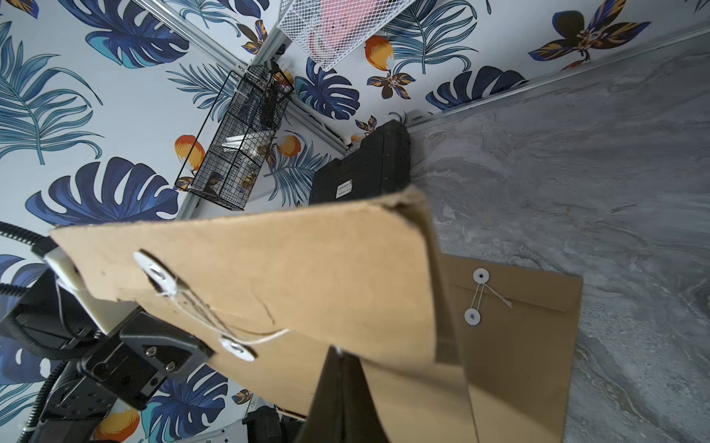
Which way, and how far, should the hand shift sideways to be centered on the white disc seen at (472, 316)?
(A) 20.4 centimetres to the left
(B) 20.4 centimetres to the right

(B) 20.4 centimetres to the right

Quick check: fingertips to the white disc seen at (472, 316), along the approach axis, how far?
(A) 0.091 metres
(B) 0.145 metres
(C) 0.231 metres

(C) 0.231 metres

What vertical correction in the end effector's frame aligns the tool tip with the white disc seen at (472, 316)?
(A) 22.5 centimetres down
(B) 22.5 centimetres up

(A) 22.5 centimetres down

